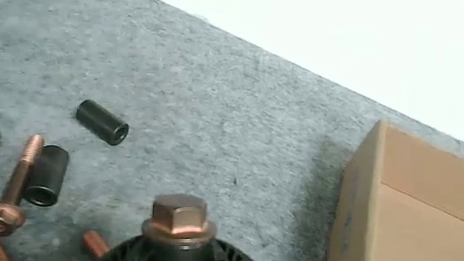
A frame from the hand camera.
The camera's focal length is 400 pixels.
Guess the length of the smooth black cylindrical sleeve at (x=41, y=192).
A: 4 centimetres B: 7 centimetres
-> A
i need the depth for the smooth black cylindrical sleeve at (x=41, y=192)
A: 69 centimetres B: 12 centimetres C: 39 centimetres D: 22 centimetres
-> D
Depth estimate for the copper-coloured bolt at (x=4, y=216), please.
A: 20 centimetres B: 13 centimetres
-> A
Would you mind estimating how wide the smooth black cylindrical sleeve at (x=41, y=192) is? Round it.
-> 2 centimetres
